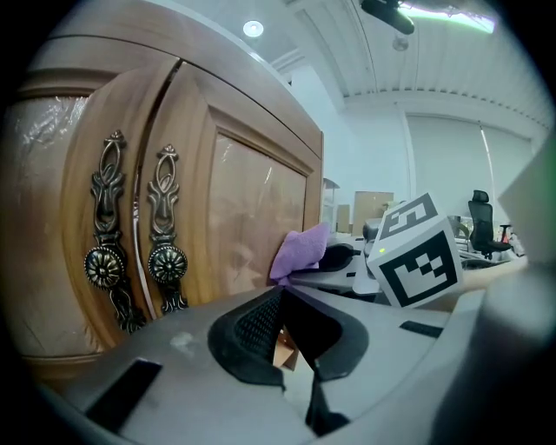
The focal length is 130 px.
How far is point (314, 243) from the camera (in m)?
0.158
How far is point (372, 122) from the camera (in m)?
1.614
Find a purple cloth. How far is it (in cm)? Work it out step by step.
Location: (301, 250)
Opposite edges: (282, 242), (317, 261)
Size in pixels = sqrt((317 - 282)^2 + (261 - 242)^2) = 40 px
Actual size ≈ 5.0 cm
Distance = focal length * actual size / size in pixels = 130 * 5.0 / 40 = 16.2 cm
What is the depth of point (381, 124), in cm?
152.0
